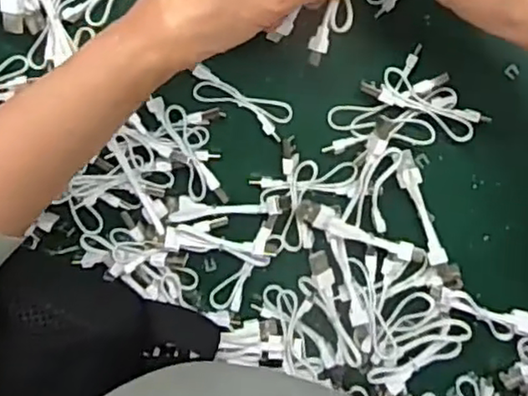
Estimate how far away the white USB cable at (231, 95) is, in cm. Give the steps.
Edges: (191, 72), (290, 122)
Physical span ≈ 6.9 cm
Apparent span = √((290 − 191)² + (122 − 72)²) = 111 px
Focal length ≈ 650 px
Distance = focal length × physical span / apparent span = 650 × 6.9 / 111 = 40.4 cm
